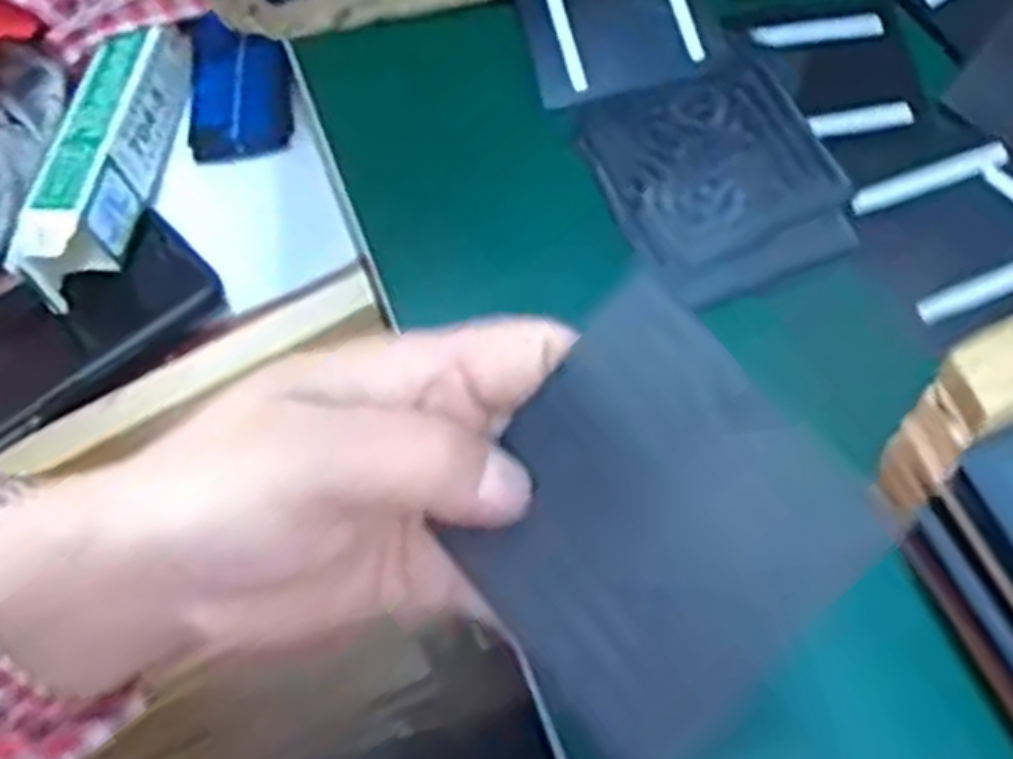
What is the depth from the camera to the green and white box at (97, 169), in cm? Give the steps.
Edge pixels: (176, 26), (47, 306)
Actual span parallel to the image plane ~ 14.1 cm
Span in pixels = sqrt((176 - 47)**2 + (306 - 26)**2) = 308 px
Focal length ~ 1120 px
Distance from the camera = focal length * actual span / span in pixels = 1120 * 14.1 / 308 = 51.3 cm
